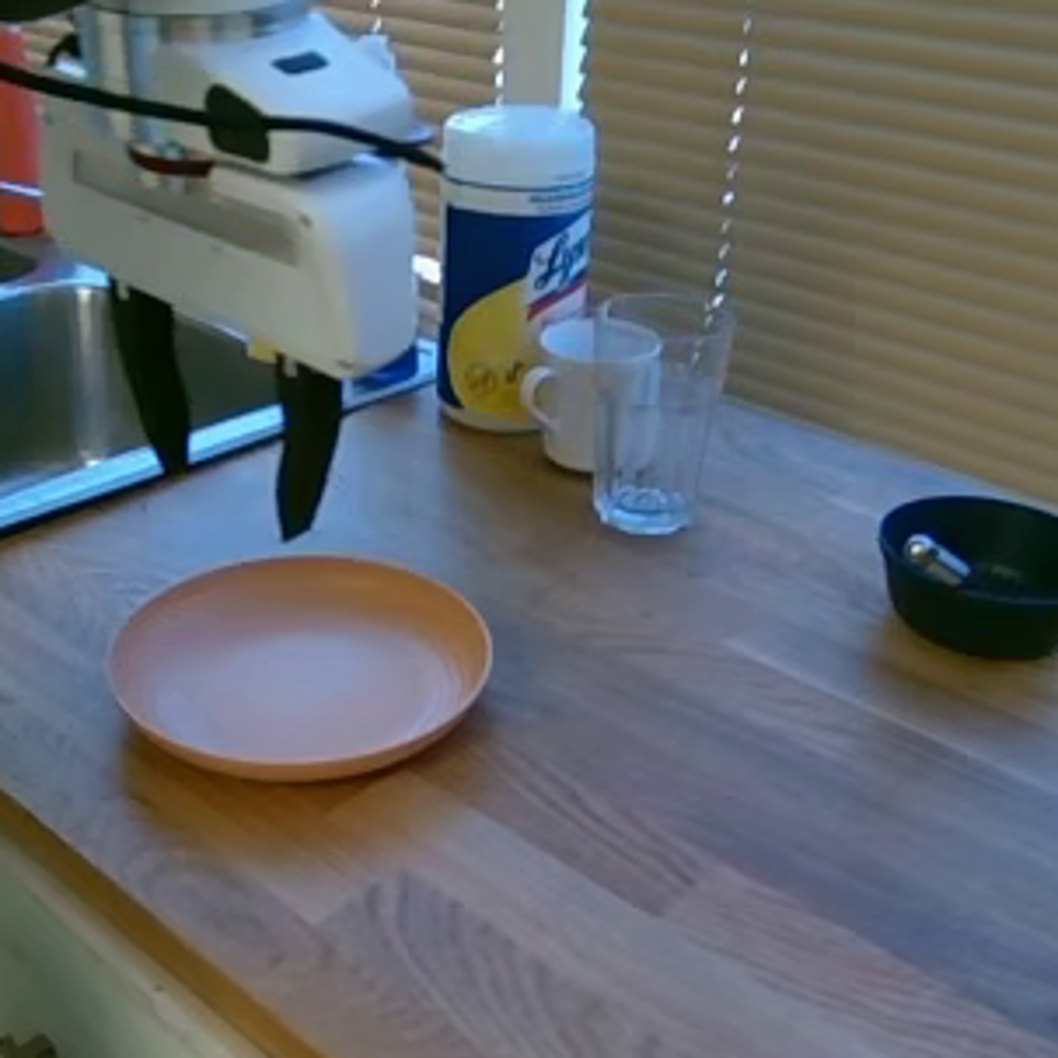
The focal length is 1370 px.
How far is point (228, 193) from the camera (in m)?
0.52
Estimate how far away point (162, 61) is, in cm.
48.3
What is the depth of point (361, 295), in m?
0.50
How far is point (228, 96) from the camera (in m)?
0.47
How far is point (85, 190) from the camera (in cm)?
58.5
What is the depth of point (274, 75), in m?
0.48
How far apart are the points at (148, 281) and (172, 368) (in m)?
0.06
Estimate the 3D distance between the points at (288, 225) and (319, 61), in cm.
5.8
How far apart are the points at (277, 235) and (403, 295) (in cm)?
5.2
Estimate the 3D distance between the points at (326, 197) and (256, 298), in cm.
6.7
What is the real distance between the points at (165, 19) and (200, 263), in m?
0.10
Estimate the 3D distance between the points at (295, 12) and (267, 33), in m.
0.02
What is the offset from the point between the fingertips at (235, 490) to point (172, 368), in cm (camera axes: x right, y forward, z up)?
-2.8, -0.5, 5.6
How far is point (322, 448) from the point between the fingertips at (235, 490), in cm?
6.8
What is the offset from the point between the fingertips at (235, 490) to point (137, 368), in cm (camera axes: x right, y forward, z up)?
-4.4, -0.8, 5.5
